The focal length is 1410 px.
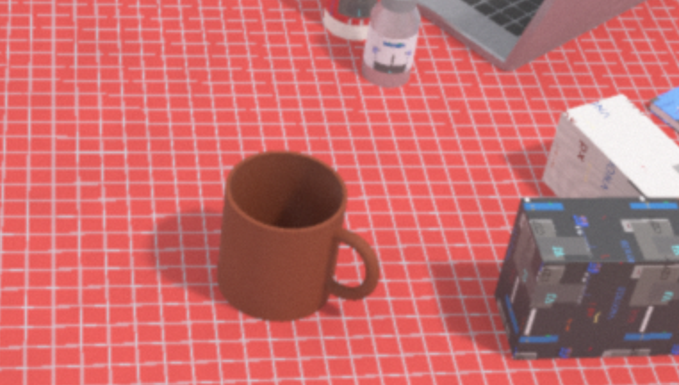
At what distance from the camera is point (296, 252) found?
944mm

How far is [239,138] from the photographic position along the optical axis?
3.714 feet

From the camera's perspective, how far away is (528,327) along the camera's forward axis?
96.4 cm

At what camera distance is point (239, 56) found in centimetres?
121.4

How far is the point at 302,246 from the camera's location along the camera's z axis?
0.94 m

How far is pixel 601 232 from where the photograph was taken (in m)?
0.95

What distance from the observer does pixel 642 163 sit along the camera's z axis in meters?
1.06

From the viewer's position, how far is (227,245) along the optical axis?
0.97m

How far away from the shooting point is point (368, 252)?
949 mm
